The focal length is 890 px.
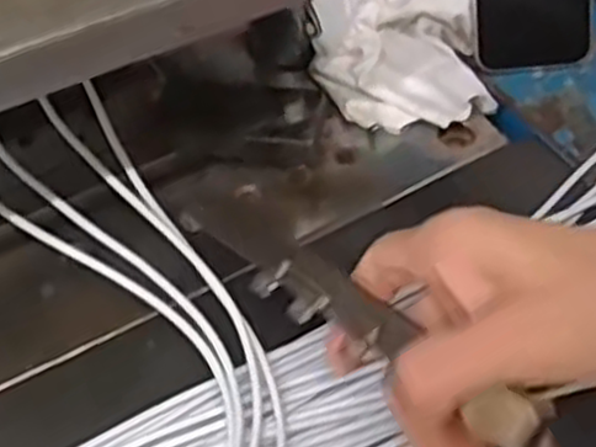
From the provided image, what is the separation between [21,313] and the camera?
1.410ft

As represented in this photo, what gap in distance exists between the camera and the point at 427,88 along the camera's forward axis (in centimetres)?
49.4

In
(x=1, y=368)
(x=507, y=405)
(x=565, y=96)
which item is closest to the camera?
(x=507, y=405)

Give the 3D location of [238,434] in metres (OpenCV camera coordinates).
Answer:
(-0.022, 0.080, 0.360)

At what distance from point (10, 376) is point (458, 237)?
218 millimetres

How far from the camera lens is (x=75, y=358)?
1.369ft

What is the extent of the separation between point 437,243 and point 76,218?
0.182 m

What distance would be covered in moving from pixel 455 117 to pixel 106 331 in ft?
0.696

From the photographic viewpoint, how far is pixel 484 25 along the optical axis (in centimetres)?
50.7

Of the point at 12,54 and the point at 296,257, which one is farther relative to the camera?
the point at 296,257

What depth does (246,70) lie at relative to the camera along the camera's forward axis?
1.793 feet

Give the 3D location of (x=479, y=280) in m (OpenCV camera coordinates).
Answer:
(0.062, 0.019, 0.301)

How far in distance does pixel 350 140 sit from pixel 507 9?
0.123m

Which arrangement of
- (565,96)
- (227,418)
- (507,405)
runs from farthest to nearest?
(565,96), (227,418), (507,405)

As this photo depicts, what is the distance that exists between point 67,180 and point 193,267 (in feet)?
0.255

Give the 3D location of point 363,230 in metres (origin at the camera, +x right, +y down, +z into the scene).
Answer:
(0.034, 0.003, 0.453)

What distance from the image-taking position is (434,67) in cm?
49.9

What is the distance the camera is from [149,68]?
52.1cm

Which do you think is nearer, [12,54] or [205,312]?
[12,54]

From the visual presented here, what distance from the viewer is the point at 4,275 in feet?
1.453

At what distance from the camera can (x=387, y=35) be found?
0.524m

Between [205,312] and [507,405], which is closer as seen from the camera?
[507,405]

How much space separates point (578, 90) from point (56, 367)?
0.316m
